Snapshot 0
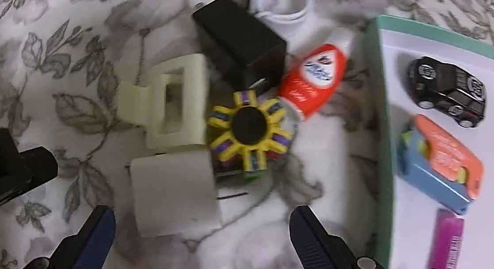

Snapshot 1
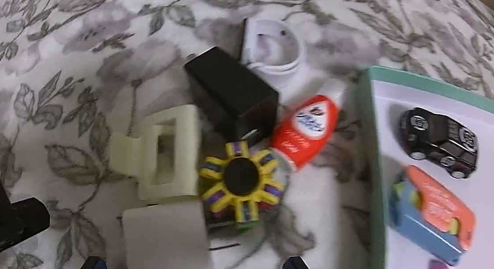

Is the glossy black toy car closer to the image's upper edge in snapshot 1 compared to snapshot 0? No.
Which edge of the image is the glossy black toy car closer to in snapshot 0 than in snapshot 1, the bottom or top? Top.
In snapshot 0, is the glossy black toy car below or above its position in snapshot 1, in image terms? Above.
